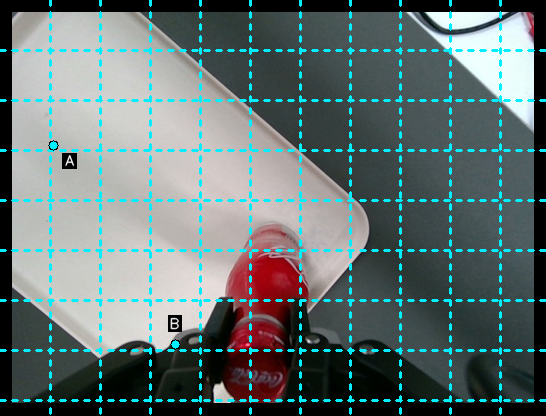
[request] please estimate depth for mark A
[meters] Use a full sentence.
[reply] The camera is separated from mark A by 0.295 m.
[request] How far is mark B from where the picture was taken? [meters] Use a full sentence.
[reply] Mark B lies at roughly 0.109 m from the camera.
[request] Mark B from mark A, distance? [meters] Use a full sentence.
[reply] The actual distance between mark B and mark A is close to 0.277 m.
